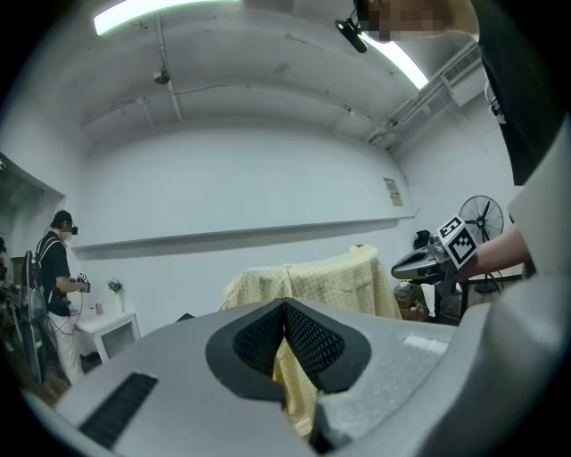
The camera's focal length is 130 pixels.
How far does the camera sit from the surface at (217, 159), in cm? Roughly is fine.
It's roughly 125 cm from the lens.
how much deeper in the frame is the surface at (384, 246) than the surface at (219, 293)
Give it in cm. Roughly is fine.
by 65 cm
Please tell me the depth of the surface at (347, 181) as seen from the camera. Give it in cm. Roughly is fine.
The depth is 167 cm.
